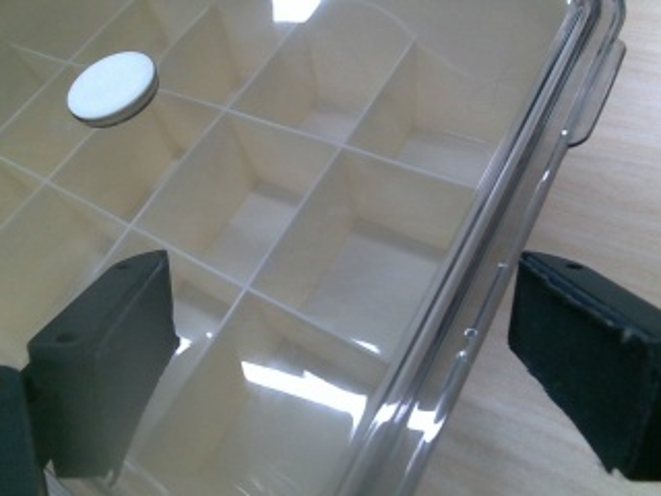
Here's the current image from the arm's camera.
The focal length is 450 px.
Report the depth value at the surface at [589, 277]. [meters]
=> 0.085 m
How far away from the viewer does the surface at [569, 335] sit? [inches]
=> 3.2 in
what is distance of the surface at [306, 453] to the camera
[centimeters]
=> 15.9 cm
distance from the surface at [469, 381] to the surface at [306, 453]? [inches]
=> 2.5 in
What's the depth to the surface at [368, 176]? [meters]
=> 0.170 m
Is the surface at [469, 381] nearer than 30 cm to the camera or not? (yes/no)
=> Yes
